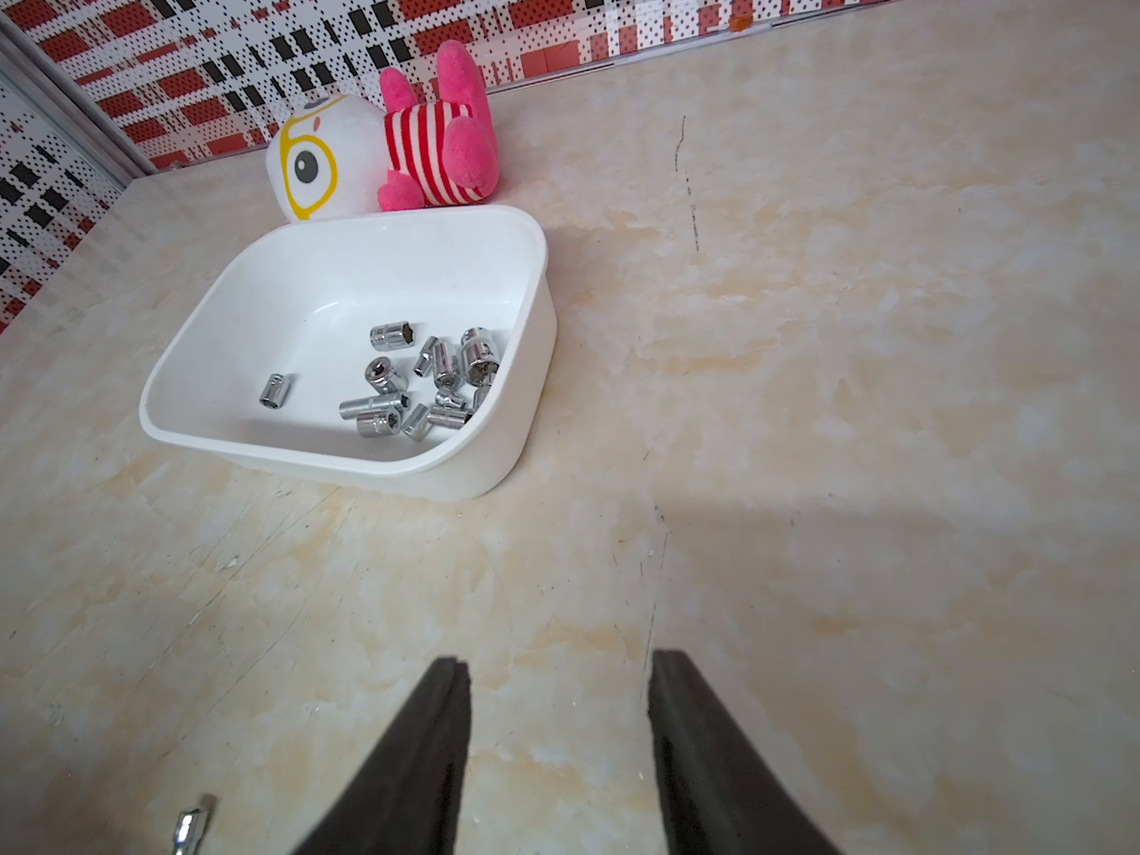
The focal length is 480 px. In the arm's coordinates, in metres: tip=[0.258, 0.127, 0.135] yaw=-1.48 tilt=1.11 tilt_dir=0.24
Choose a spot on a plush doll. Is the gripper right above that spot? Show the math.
Plush doll: at (355, 160)
Going straight down, the gripper lands at: (640, 743)
Gap right in the image ~ -0.173 m
Gap up in the image ~ 0.350 m
Image right, in the arm's axes = (cos(yaw), sin(yaw)) = (cos(-1.48), sin(-1.48)) = (0.091, -0.996)
Image up, in the arm's axes = (-sin(yaw), cos(yaw)) = (0.996, 0.091)
Move = gap right * image right + gap up * image up = -0.173 * (0.091, -0.996) + 0.350 * (0.996, 0.091) = (0.333, 0.204) m
Goal = tip + move = (0.258, 0.127) + (0.333, 0.204) = (0.591, 0.331) m
Length of the move = sqrt(0.333**2 + 0.204**2) = 0.391 m
Lined up (within 0.02 m)? 0.391 >= 0.02, so no
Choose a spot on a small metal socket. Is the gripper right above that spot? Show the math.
Small metal socket: at (393, 336)
Going straight down, the gripper lands at: (640, 743)
Gap right in the image ~ -0.146 m
Gap up in the image ~ 0.224 m
Image right, in the arm's axes = (cos(yaw), sin(yaw)) = (cos(-1.48), sin(-1.48)) = (0.091, -0.996)
Image up, in the arm's axes = (-sin(yaw), cos(yaw)) = (0.996, 0.091)
Move = gap right * image right + gap up * image up = -0.146 * (0.091, -0.996) + 0.224 * (0.996, 0.091) = (0.210, 0.166) m
Goal = tip + move = (0.258, 0.127) + (0.210, 0.166) = (0.468, 0.293) m
Length of the move = sqrt(0.210**2 + 0.166**2) = 0.268 m
Lined up (within 0.02 m)? 0.268 >= 0.02, so no
